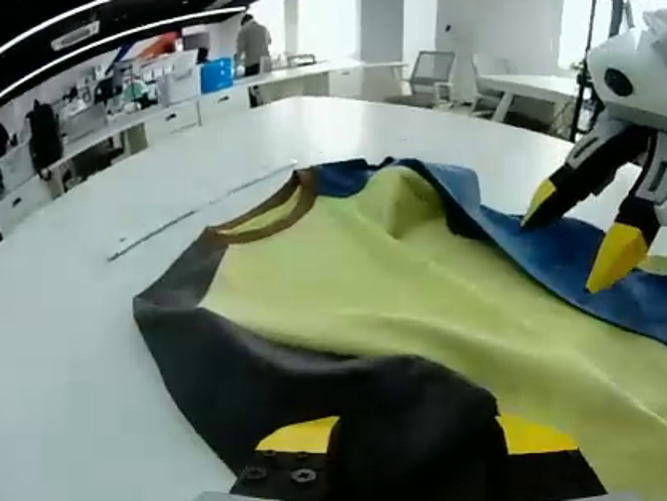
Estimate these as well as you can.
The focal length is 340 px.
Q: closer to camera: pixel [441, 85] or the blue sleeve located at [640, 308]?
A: the blue sleeve located at [640, 308]
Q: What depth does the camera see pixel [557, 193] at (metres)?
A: ~0.22 m
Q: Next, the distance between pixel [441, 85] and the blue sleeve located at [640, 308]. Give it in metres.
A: ~3.12 m
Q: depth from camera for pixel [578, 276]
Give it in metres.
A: ~0.21 m
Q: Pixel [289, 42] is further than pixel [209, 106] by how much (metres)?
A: ~3.21 m
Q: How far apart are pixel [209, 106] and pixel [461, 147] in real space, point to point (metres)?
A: ~2.12 m
